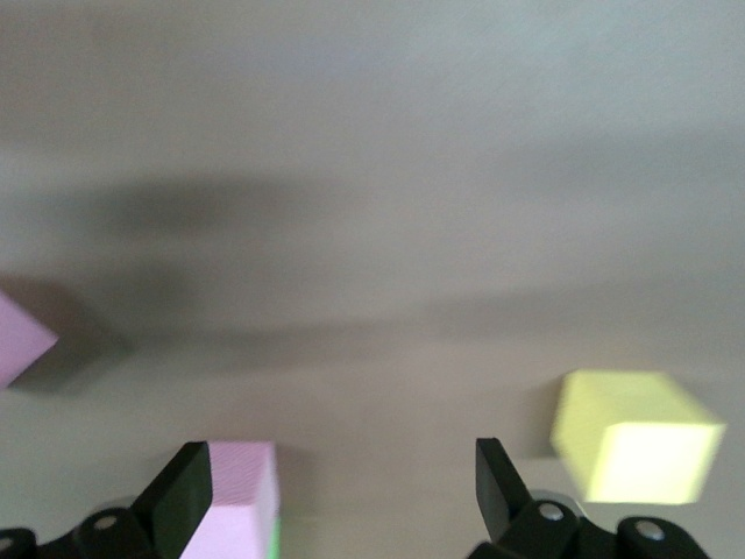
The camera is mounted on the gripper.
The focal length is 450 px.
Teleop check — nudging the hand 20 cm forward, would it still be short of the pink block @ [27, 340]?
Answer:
no
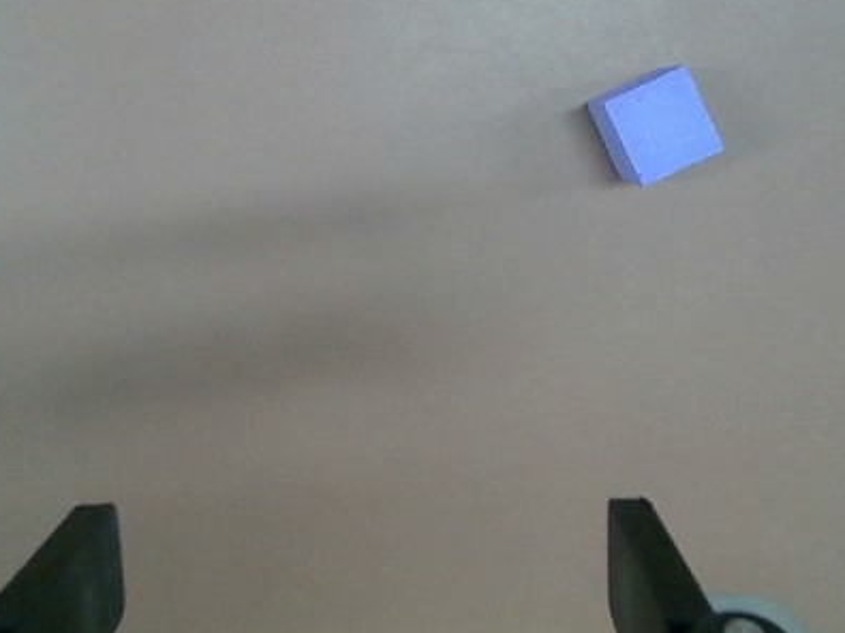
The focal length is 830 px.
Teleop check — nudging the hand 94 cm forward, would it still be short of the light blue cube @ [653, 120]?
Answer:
no
